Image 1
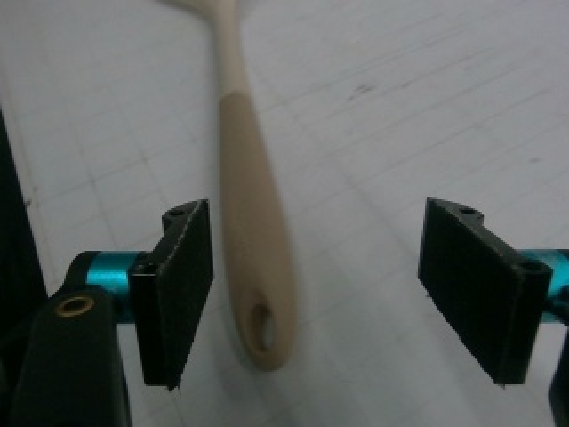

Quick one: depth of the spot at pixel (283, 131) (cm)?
Around 18.0cm.
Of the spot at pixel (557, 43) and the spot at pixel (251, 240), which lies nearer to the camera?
The spot at pixel (251, 240).
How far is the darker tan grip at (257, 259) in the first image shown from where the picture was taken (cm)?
Around 13.9cm.
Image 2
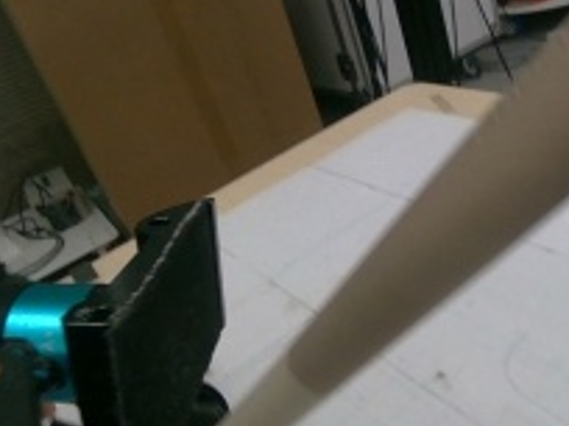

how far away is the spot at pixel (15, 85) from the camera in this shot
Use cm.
Around 237.2cm.
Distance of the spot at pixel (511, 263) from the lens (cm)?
Around 36.3cm.
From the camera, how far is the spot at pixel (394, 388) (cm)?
Around 31.3cm.
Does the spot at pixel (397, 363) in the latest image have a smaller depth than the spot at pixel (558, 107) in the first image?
No.
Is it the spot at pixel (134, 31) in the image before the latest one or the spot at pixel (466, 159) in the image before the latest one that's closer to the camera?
The spot at pixel (466, 159) in the image before the latest one.
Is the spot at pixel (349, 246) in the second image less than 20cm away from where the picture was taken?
No.
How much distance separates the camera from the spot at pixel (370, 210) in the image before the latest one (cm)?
Around 15.5cm.
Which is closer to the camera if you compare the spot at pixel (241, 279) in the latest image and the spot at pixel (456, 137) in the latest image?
The spot at pixel (241, 279) in the latest image.
